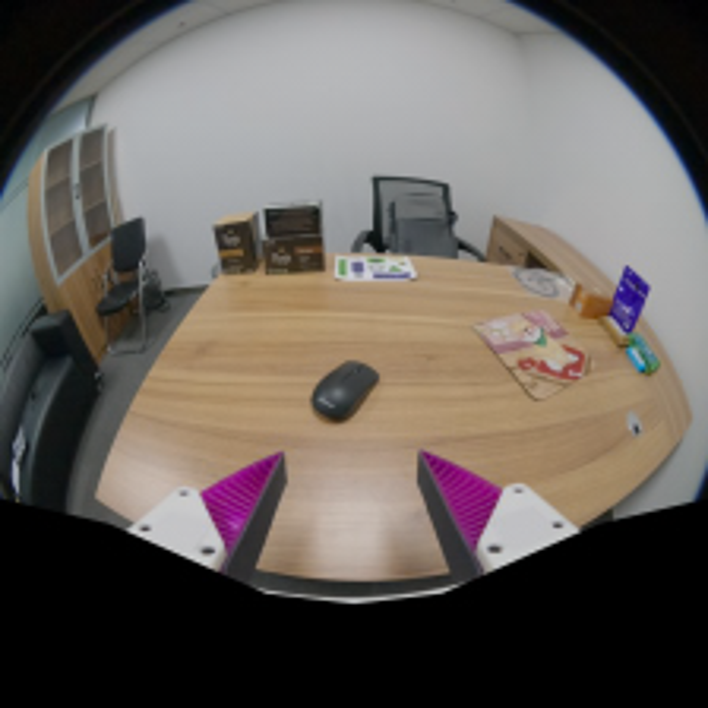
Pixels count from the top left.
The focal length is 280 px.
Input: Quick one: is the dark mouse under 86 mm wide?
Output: Yep.
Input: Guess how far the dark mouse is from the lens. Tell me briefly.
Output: Close to 346 mm.
